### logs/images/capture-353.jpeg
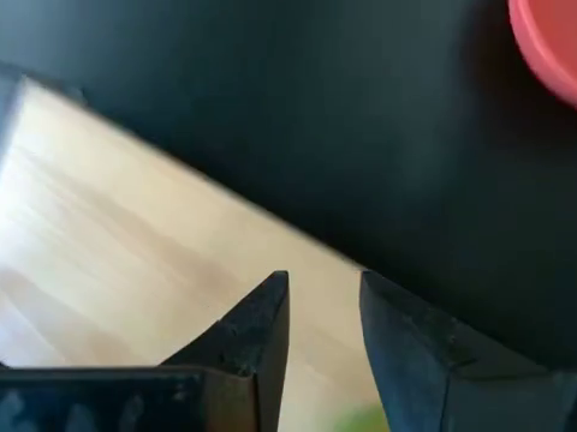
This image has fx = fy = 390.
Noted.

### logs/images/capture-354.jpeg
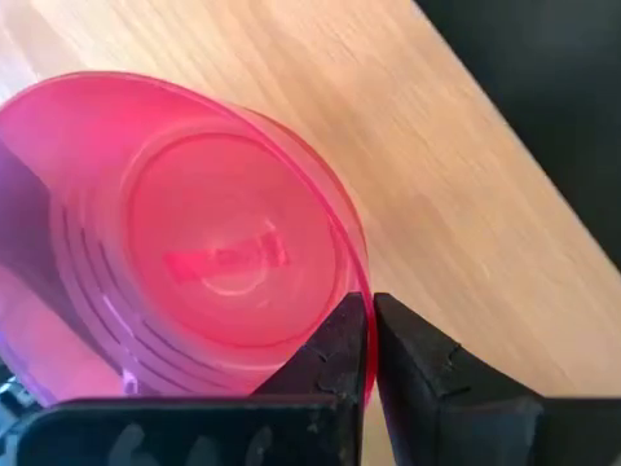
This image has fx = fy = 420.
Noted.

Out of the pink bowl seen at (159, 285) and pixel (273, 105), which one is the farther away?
pixel (273, 105)

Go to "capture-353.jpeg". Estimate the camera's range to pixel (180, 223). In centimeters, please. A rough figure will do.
25 centimetres

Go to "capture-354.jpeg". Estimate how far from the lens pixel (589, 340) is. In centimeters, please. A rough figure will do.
17 centimetres

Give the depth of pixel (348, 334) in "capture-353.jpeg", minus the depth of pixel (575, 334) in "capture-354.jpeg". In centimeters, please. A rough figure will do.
6 centimetres

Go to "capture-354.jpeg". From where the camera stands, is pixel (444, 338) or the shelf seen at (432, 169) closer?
pixel (444, 338)

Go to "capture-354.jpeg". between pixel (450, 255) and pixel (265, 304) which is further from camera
pixel (450, 255)

